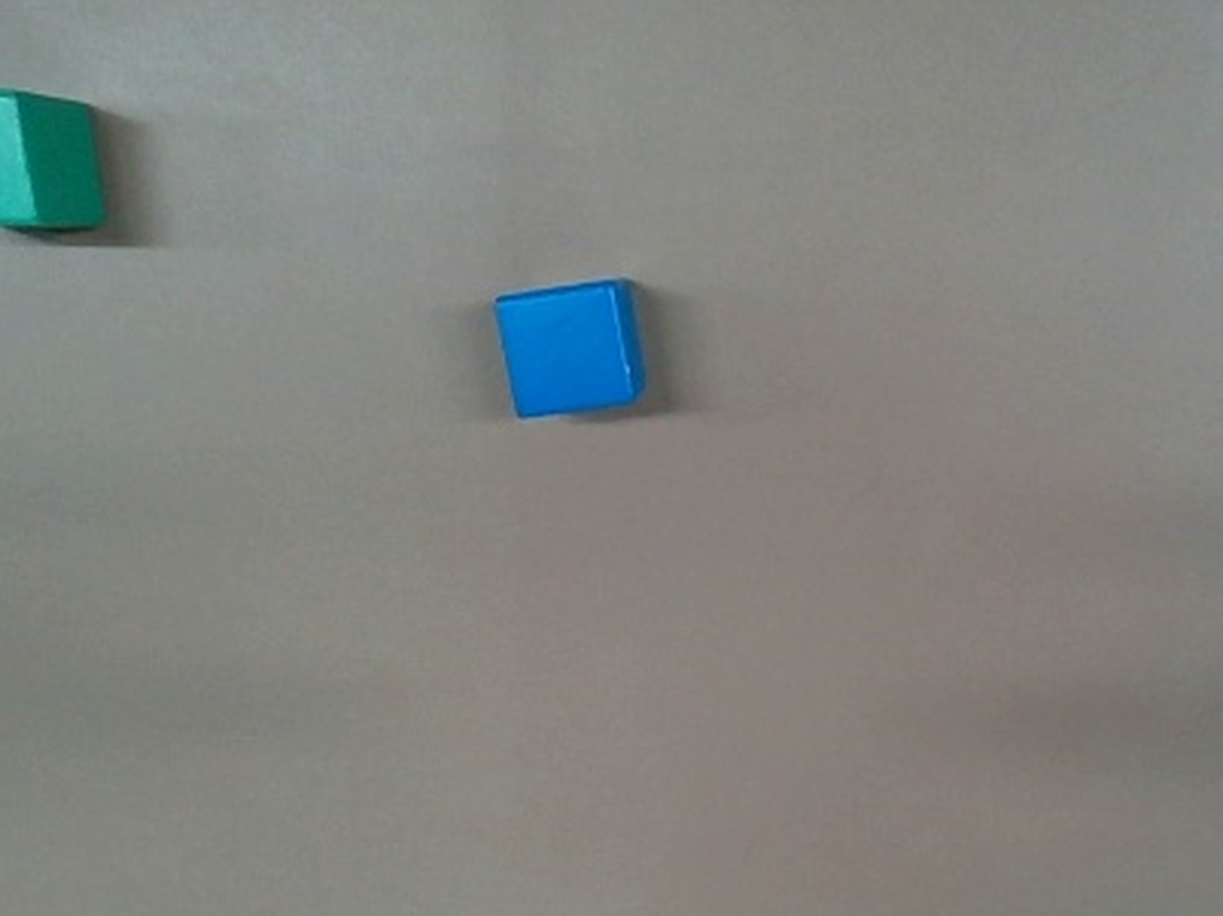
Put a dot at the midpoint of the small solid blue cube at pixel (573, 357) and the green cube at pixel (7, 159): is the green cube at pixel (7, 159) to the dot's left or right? Left.
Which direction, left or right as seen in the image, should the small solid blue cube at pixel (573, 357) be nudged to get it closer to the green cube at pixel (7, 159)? Left.
